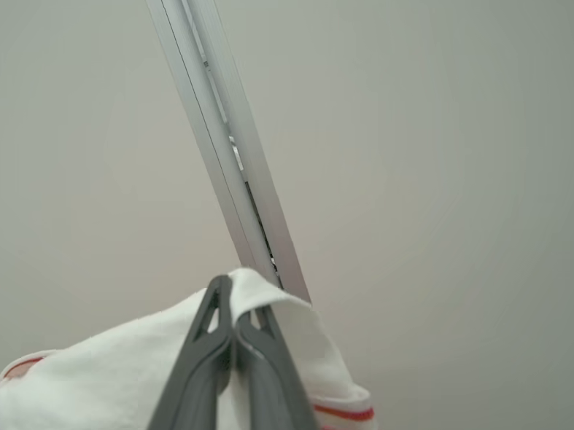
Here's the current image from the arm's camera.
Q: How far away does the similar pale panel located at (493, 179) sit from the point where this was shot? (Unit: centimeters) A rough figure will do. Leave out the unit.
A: 37
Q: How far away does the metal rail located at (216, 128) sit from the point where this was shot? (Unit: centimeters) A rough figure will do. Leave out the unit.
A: 43
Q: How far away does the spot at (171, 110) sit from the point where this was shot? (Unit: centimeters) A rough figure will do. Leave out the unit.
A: 44
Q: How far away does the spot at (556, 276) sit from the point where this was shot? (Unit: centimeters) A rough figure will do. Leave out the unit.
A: 37
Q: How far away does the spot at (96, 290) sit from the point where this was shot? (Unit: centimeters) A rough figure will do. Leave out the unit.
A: 52
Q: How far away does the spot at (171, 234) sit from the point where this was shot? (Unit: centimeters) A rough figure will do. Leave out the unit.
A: 47
